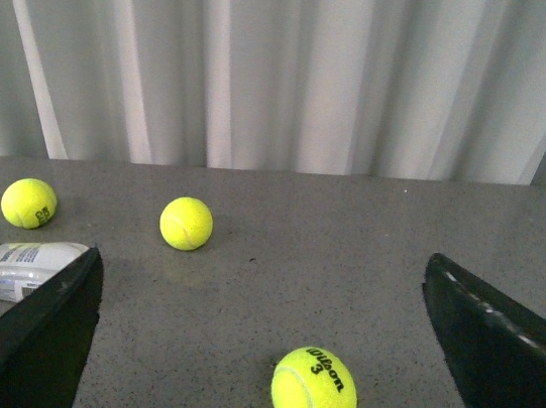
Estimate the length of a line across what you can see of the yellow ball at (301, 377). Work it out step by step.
Actual span ≈ 6.1 cm
Edges: (274, 377), (351, 377)
Span in the image = 351 - 274 = 77 px
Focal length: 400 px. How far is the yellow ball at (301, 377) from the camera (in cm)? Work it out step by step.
Depth = focal length × actual span / span in the image = 400 × 6.1 / 77 = 31.7 cm
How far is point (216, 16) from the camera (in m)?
0.584
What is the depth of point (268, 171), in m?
0.711
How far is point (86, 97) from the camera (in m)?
0.688
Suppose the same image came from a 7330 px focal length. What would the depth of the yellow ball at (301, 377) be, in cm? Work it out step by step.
Depth = focal length × actual span / span in the image = 7330 × 6.1 / 77 = 580.7 cm
